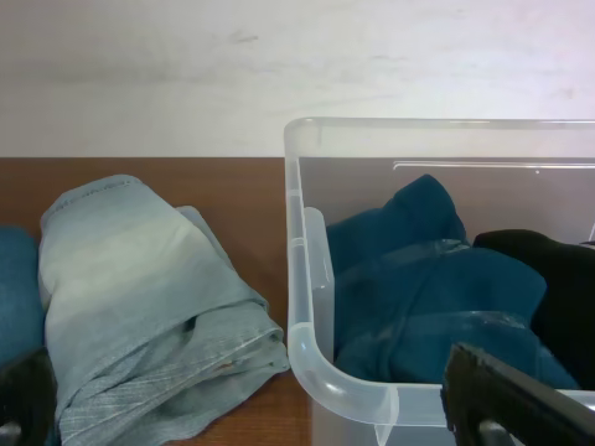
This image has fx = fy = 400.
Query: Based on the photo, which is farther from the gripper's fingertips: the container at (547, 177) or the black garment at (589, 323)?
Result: the container
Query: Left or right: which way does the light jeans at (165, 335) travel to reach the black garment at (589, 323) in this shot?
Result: right
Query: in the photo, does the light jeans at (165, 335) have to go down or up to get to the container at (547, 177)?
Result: up
